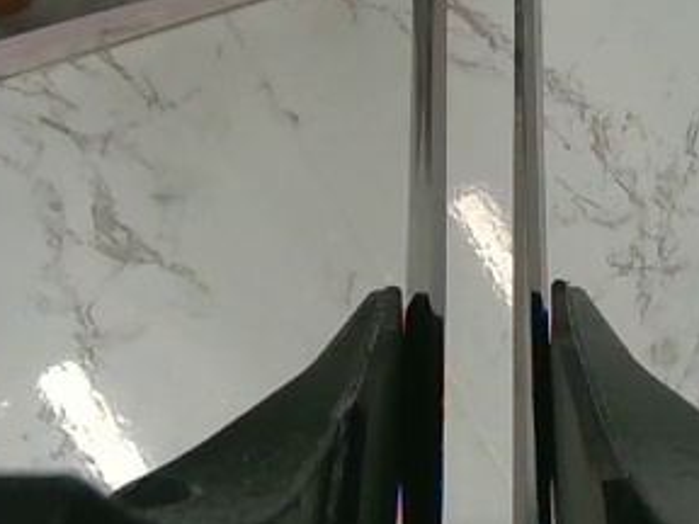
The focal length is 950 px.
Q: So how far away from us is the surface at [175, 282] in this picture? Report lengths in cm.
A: approx. 34.9 cm
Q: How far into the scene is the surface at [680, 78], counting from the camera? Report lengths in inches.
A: approx. 14.2 in
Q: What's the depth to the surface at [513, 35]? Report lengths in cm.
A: approx. 35.1 cm
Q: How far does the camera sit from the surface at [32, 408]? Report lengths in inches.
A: approx. 13.7 in
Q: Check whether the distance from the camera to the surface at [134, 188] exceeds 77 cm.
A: no
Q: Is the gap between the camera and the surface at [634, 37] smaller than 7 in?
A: no
